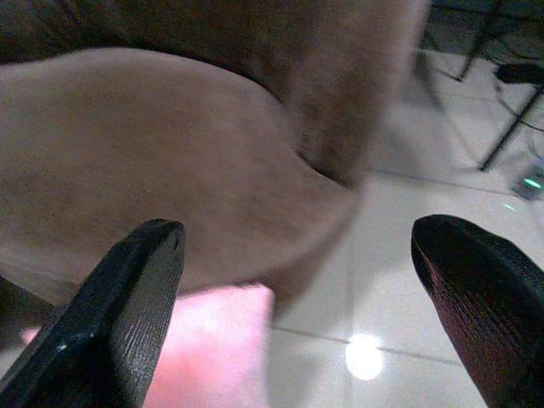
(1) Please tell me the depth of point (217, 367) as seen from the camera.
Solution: 39.8 centimeters.
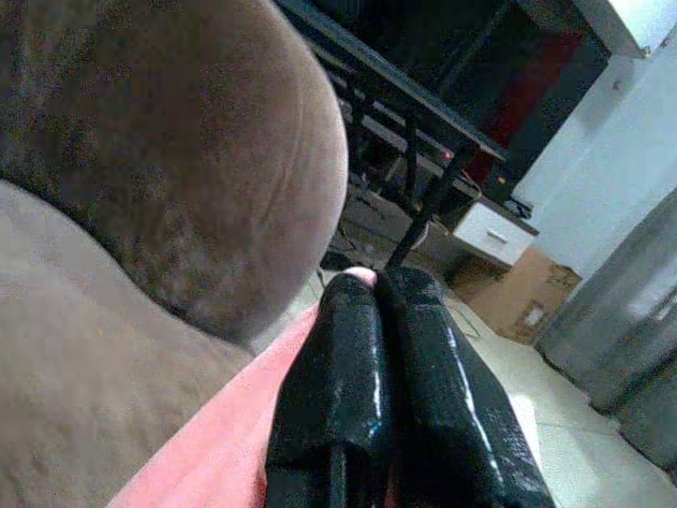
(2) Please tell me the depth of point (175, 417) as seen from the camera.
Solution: 29.7 centimeters.
